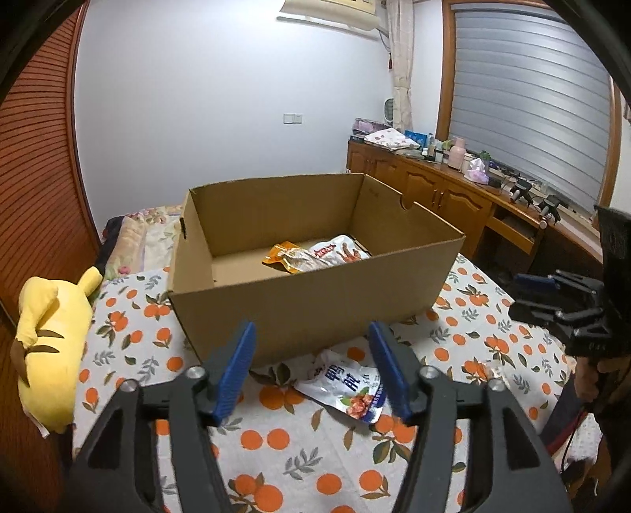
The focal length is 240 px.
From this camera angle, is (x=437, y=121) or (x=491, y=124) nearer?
(x=491, y=124)

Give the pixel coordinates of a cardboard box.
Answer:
(316, 312)

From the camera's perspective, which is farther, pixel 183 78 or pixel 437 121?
pixel 437 121

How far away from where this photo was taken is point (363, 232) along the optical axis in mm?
427

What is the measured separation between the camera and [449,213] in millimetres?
1355

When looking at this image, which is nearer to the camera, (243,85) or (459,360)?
(459,360)

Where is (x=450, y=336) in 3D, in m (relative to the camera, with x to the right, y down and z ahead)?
(0.181, 0.098, 0.275)

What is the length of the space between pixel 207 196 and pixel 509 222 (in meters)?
1.43

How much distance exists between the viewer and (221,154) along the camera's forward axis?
1.76 m

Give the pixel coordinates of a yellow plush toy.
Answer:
[47, 347]

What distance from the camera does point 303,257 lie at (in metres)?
0.36

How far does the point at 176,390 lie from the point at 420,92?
2410 mm

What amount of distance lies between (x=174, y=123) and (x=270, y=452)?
2.05 m

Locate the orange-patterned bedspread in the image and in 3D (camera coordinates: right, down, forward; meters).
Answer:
(276, 438), at (-0.033, 0.156, 0.172)

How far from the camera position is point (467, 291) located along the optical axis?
352mm

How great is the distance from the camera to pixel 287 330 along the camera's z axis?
0.685ft

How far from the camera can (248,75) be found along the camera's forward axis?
145.9 centimetres

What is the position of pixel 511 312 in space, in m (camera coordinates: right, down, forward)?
(0.164, 0.042, 0.149)

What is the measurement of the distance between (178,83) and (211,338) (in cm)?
200.5

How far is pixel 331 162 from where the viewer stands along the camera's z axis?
7.354 ft
